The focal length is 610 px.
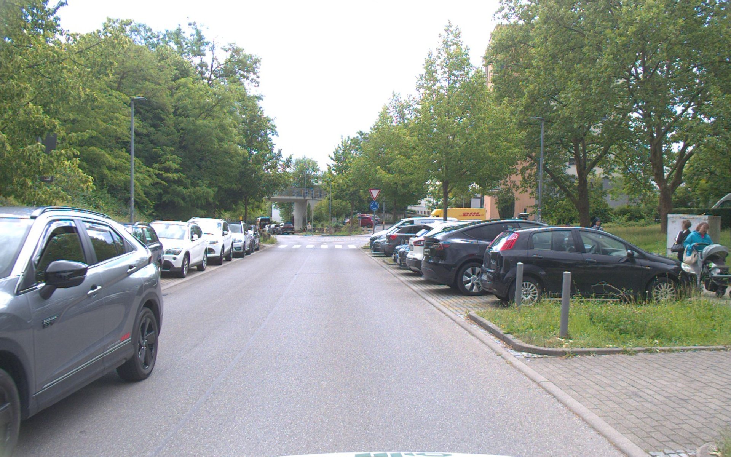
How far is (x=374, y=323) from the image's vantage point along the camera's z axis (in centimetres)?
986

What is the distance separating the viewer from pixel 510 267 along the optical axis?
1112cm

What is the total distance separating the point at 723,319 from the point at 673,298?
5.17ft

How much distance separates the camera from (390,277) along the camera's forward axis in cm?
1874

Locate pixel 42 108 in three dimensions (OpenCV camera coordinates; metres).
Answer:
(-4.91, -1.65, 9.18)

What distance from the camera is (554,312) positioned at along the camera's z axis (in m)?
8.84

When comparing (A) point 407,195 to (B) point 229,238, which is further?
(A) point 407,195

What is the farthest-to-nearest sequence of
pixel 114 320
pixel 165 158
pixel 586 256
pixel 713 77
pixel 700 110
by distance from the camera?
1. pixel 165 158
2. pixel 713 77
3. pixel 700 110
4. pixel 586 256
5. pixel 114 320

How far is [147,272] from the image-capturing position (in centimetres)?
628

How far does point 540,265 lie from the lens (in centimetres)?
1112

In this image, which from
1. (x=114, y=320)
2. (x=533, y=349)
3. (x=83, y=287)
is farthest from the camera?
(x=533, y=349)

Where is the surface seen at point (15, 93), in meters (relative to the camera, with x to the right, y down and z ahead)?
(-4.84, -1.70, 8.36)

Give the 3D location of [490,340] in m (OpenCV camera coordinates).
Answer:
(1.57, 1.46, 8.13)

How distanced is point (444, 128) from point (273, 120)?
24365 mm

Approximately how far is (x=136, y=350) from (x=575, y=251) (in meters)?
8.12

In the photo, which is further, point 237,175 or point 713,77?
point 237,175

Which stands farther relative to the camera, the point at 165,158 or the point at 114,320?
the point at 165,158

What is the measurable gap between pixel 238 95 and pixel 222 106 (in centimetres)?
135

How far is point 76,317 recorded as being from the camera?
15.1 feet

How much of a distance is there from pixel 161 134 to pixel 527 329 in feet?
101

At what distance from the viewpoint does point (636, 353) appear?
7220 millimetres

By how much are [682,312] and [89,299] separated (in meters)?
7.84

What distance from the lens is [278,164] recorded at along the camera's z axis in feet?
130
